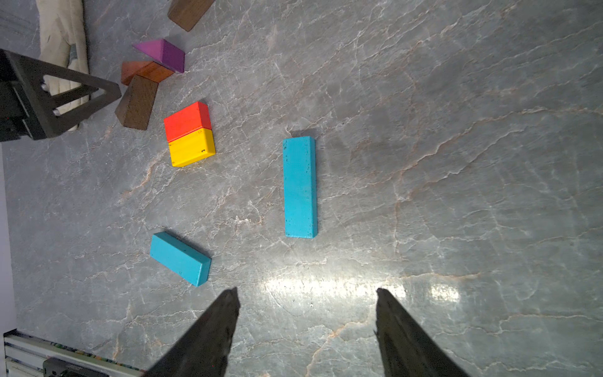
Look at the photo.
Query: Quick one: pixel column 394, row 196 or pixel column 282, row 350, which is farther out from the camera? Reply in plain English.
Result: Farther: pixel column 282, row 350
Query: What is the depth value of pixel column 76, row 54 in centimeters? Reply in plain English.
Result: Roughly 32.5 centimeters.
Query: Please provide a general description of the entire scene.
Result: Several coloured blocks are scattered across a grey, marble-patterned surface with pale veins. Dark gripper fingers intrude from the bottom edge, and another dark, open-framed device enters from the left. A patch of bright light is reflected on the surface.
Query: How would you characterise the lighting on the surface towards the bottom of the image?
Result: Bright, with a strong glare
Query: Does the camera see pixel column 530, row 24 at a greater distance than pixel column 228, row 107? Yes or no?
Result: no
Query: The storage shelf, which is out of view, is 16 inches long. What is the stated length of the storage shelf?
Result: The storage shelf is stated to be 16 inches long.
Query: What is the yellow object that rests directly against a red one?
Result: A yellow block
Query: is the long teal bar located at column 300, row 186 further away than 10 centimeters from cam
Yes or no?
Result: yes
